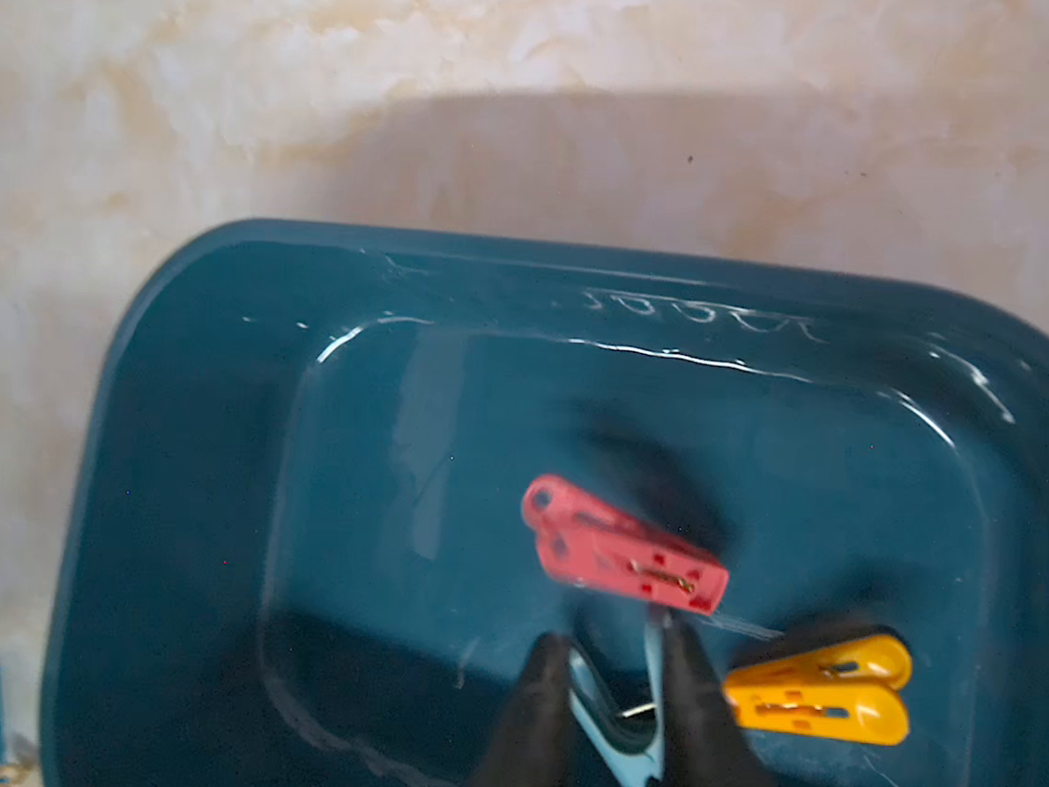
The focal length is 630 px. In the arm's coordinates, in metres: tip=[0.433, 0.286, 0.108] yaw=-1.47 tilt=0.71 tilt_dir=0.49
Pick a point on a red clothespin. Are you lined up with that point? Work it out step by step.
Red clothespin: pixel (602, 550)
Spot straight below the gripper: (707, 576)
Offset right in the image ≈ -0.028 m
Offset up in the image ≈ 0.006 m
Image right, in the arm's axes = (cos(yaw), sin(yaw)) = (cos(-1.47), sin(-1.47)) = (0.101, -0.995)
Image up, in the arm's axes = (-sin(yaw), cos(yaw)) = (0.995, 0.101)
Move = offset right * image right + offset up * image up = -0.028 * (0.101, -0.995) + 0.006 * (0.995, 0.101) = (0.003, 0.028) m
Target = tip + move = (0.433, 0.286) + (0.003, 0.028) = (0.436, 0.314) m
Length of the move = sqrt(0.003^2 + 0.028^2) = 0.028 m
Lined up (within 0.02 m)? 0.028 >= 0.02, so no
